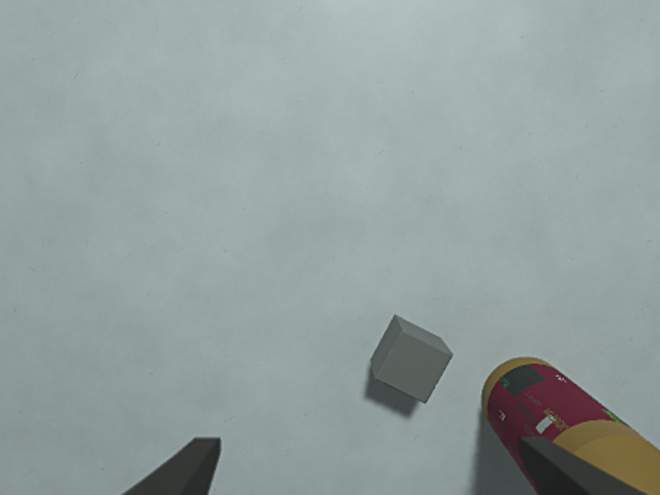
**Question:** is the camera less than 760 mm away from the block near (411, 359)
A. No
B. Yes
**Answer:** B

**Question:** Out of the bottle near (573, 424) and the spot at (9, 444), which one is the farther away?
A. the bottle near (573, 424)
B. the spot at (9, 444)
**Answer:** B

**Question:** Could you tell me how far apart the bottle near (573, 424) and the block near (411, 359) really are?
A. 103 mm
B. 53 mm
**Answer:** A

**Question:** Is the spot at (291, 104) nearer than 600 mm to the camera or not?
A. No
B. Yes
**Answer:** B

